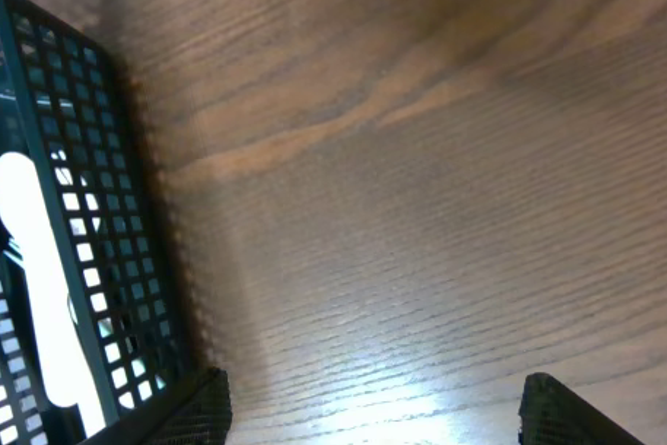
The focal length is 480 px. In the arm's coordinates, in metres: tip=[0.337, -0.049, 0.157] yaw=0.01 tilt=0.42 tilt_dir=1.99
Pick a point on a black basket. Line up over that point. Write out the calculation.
Black basket: pixel (18, 97)
Spot straight below the gripper: (427, 283)
Gap right in the picture ≈ -0.171 m
Gap up in the picture ≈ 0.088 m
Picture right, in the arm's axes = (cos(yaw), sin(yaw)) = (cos(0.01), sin(0.01)) = (1.000, 0.010)
Picture up, in the arm's axes = (-sin(yaw), cos(yaw)) = (-0.010, 1.000)
Move = gap right × picture right + gap up × picture up = -0.171 × (1.000, 0.010) + 0.088 × (-0.010, 1.000) = (-0.172, 0.086) m
Target = tip + move = (0.337, -0.049) + (-0.172, 0.086) = (0.165, 0.037) m
Length of the move = √((-0.172)² + 0.086²) = 0.192 m
Already lined up (within 0.02 m)? 0.192 ≥ 0.02, so no
